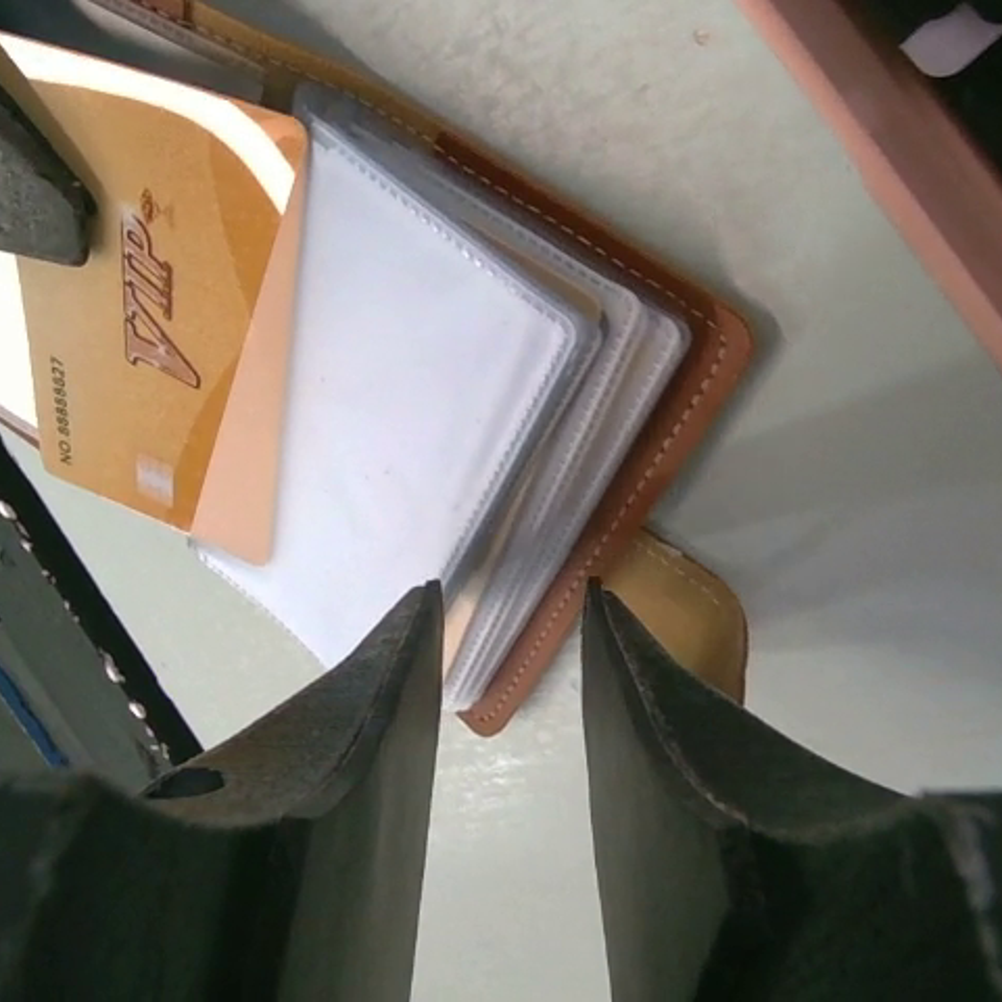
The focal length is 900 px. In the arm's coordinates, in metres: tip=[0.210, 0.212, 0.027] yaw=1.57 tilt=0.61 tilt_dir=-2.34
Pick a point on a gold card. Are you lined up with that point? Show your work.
Gold card: pixel (188, 157)
Spot straight below the gripper: (522, 589)
Error right in the picture ≈ -0.053 m
Error up in the picture ≈ 0.068 m
Picture right, in the arm's axes = (cos(yaw), sin(yaw)) = (cos(1.57), sin(1.57)) = (0.001, 1.000)
Picture up, in the arm's axes = (-sin(yaw), cos(yaw)) = (-1.000, 0.001)
Move = error right × picture right + error up × picture up = -0.053 × (0.001, 1.000) + 0.068 × (-1.000, 0.001) = (-0.068, -0.053) m
Target = tip + move = (0.210, 0.212) + (-0.068, -0.053) = (0.142, 0.159) m
Distance to move = √((-0.068)² + (-0.053)²) = 0.086 m
Lined up (within 0.02 m)? 0.086 ≥ 0.02, so no
